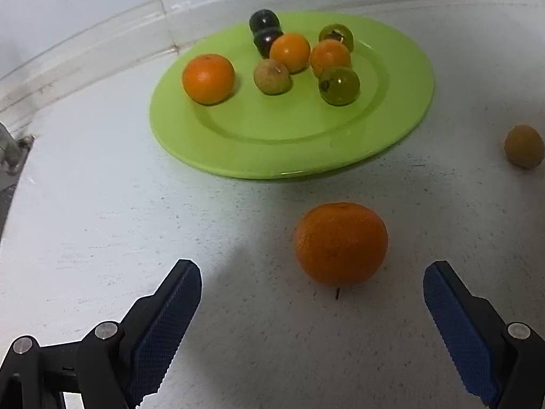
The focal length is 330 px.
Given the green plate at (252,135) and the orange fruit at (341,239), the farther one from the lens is the green plate.
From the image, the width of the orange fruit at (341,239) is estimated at four centimetres.
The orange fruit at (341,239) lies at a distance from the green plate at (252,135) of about eleven centimetres.
